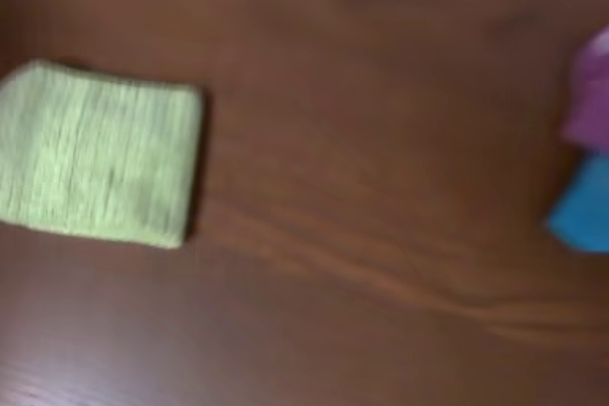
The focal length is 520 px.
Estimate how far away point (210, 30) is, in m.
0.445
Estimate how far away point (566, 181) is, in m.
0.444
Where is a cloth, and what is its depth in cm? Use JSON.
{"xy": [78, 162], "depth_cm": 42.0}
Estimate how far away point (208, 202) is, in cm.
42.7
